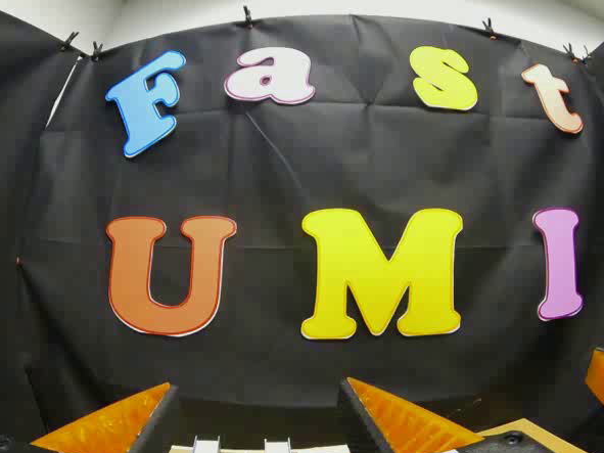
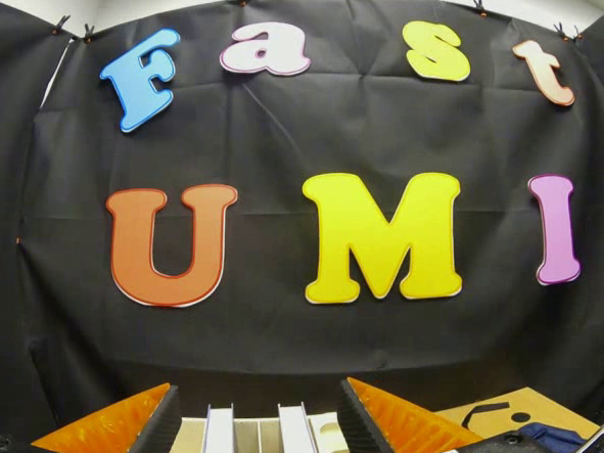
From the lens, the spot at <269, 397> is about 56.6 cm away.
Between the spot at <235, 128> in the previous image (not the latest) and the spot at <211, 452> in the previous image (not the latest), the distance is 66.5 cm.
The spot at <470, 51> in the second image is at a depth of 64.0 cm.
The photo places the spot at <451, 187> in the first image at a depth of 62.8 cm.
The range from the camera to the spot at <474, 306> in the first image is 58.7 cm.
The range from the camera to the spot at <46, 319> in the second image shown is 53.0 cm.
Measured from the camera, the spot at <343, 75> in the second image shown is 65.0 cm away.
